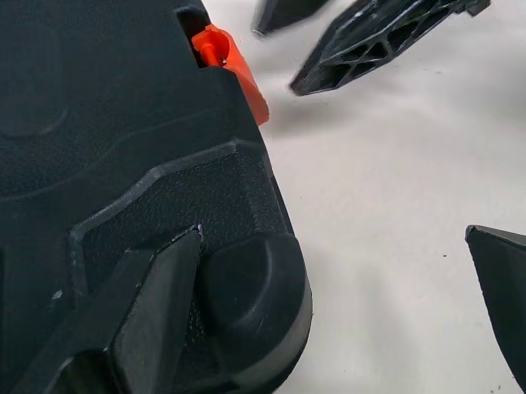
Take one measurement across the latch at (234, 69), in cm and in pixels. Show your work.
Actual size ≈ 3.8 cm
Endpoints: (201, 31), (268, 107)
Size in pixels = √((268 − 201)² + (107 − 31)²) = 101 px
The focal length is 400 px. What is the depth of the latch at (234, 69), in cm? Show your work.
Depth = focal length × actual size / size in pixels = 400 × 3.8 / 101 = 15.0 cm
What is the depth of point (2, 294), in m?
0.093
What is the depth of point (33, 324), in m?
0.089
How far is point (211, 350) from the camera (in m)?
0.090
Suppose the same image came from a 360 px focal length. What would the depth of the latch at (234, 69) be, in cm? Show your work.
Depth = focal length × actual size / size in pixels = 360 × 3.8 / 101 = 13.5 cm
